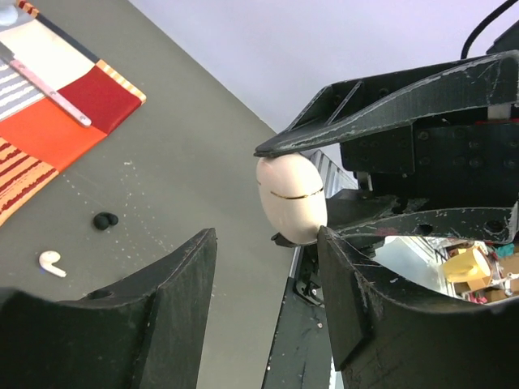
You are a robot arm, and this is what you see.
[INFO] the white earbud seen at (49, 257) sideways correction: 22.1cm left
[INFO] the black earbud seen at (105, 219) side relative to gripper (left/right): left
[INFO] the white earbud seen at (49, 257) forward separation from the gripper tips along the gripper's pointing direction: 7.4cm
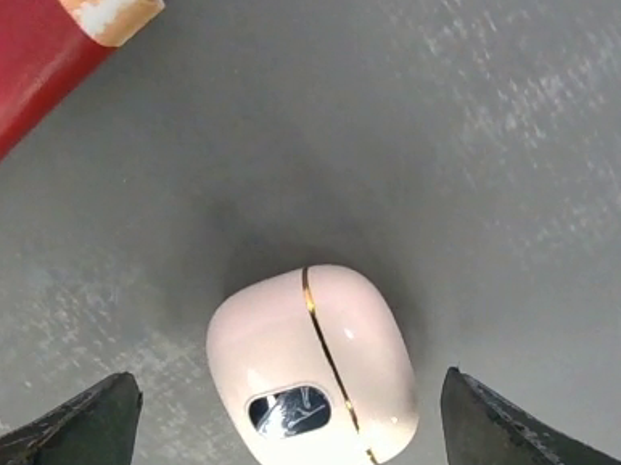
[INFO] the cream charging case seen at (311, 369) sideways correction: 0.5cm right
